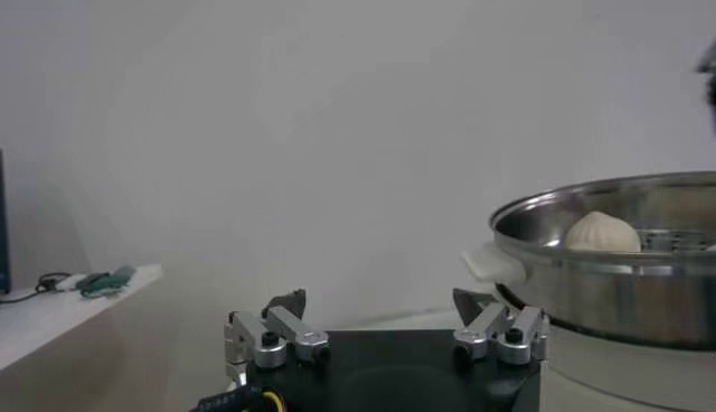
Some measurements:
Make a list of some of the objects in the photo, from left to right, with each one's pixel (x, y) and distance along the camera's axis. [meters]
1. black monitor: [5, 270]; 0.626 m
2. black cable: [47, 282]; 0.600 m
3. green object: [114, 283]; 0.521 m
4. white steamed bun: [597, 231]; 0.423 m
5. metal steamer pot: [663, 295]; 0.255 m

